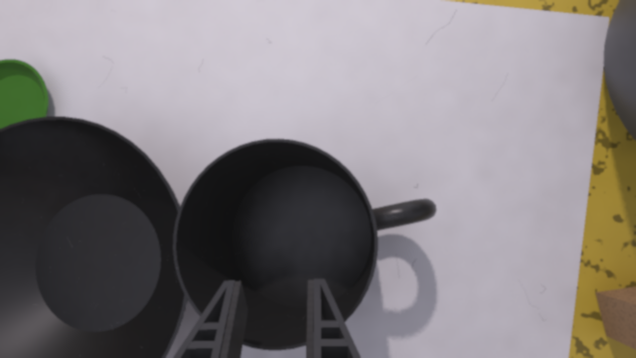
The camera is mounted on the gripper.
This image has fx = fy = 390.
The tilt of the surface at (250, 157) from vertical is 0°.
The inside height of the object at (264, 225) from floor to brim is 2.7 inches.
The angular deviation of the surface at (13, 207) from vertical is 46°.
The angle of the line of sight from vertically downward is 9°.
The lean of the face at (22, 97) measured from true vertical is 90°.
